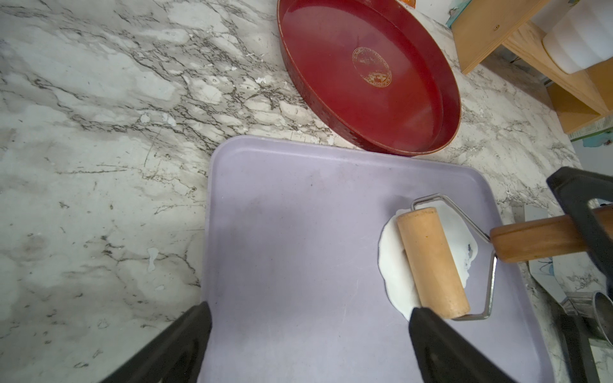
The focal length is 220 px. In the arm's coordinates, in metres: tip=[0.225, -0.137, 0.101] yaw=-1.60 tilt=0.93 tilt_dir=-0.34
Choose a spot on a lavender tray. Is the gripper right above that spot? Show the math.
Lavender tray: pixel (298, 231)
Spot straight below the gripper: (266, 306)
Gap right in the image ≈ 0.025 m
Gap up in the image ≈ 0.059 m
Image right, in the arm's axes = (cos(yaw), sin(yaw)) = (cos(-1.60), sin(-1.60)) = (-0.029, -1.000)
Image up, in the arm's axes = (-sin(yaw), cos(yaw)) = (1.000, -0.029)
Move = gap right × image right + gap up × image up = 0.025 × (-0.029, -1.000) + 0.059 × (1.000, -0.029) = (0.058, -0.027) m
Goal = tip + move = (0.225, -0.137) + (0.058, -0.027) = (0.283, -0.164) m
Distance to move = √(0.058² + (-0.027)²) = 0.064 m
Lined up (within 0.02 m)? 0.064 ≥ 0.02, so no
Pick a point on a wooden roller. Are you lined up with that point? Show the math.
Wooden roller: pixel (430, 262)
Spot straight below the gripper: (266, 306)
Gap right in the image ≈ 0.145 m
Gap up in the image ≈ 0.034 m
Image right, in the arm's axes = (cos(yaw), sin(yaw)) = (cos(-1.60), sin(-1.60)) = (-0.029, -1.000)
Image up, in the arm's axes = (-sin(yaw), cos(yaw)) = (1.000, -0.029)
Move = gap right × image right + gap up × image up = 0.145 × (-0.029, -1.000) + 0.034 × (1.000, -0.029) = (0.030, -0.146) m
Goal = tip + move = (0.225, -0.137) + (0.030, -0.146) = (0.255, -0.283) m
Distance to move = √(0.030² + (-0.146)²) = 0.149 m
Lined up (within 0.02 m)? 0.149 ≥ 0.02, so no
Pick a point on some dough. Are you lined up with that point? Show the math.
Dough: pixel (391, 259)
Spot straight below the gripper: (266, 306)
Gap right in the image ≈ 0.129 m
Gap up in the image ≈ 0.041 m
Image right, in the arm's axes = (cos(yaw), sin(yaw)) = (cos(-1.60), sin(-1.60)) = (-0.029, -1.000)
Image up, in the arm's axes = (-sin(yaw), cos(yaw)) = (1.000, -0.029)
Move = gap right × image right + gap up × image up = 0.129 × (-0.029, -1.000) + 0.041 × (1.000, -0.029) = (0.037, -0.130) m
Goal = tip + move = (0.225, -0.137) + (0.037, -0.130) = (0.262, -0.267) m
Distance to move = √(0.037² + (-0.130)²) = 0.135 m
Lined up (within 0.02 m)? 0.135 ≥ 0.02, so no
